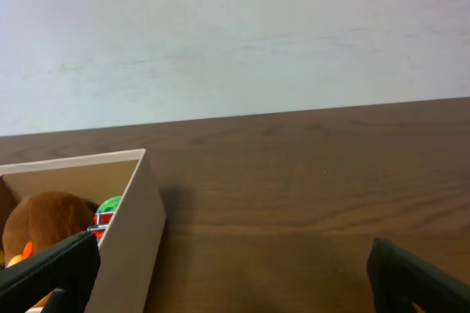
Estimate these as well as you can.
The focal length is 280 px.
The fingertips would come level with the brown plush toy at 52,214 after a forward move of 143 mm.
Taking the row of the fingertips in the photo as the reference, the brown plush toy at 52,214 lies above it.
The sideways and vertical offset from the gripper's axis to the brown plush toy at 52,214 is 166 mm to the left and 88 mm down.
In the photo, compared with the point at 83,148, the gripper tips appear lower.
